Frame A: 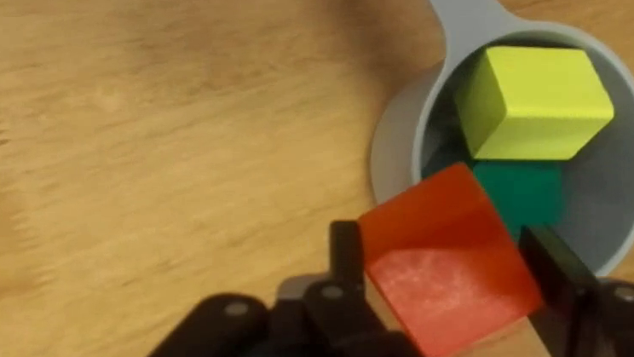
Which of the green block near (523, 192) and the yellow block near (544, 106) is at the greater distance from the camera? The green block.
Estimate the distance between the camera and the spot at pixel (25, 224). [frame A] 21.0 centimetres.
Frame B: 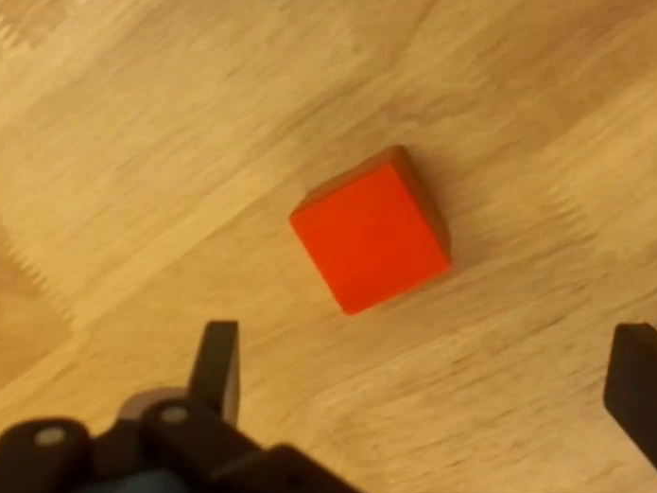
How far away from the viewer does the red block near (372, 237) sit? 18.3 centimetres.
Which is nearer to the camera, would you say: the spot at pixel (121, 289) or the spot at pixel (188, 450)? The spot at pixel (188, 450).
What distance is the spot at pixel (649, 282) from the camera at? 20.4 centimetres.
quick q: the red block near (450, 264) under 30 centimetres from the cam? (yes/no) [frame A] Yes.
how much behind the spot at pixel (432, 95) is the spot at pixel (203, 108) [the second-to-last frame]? 4.1 centimetres.
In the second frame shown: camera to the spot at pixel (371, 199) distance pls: 18.0 centimetres.
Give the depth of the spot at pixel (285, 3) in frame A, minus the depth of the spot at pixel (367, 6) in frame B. 3.5 centimetres.
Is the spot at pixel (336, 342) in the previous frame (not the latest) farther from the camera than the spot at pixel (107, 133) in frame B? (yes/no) No.
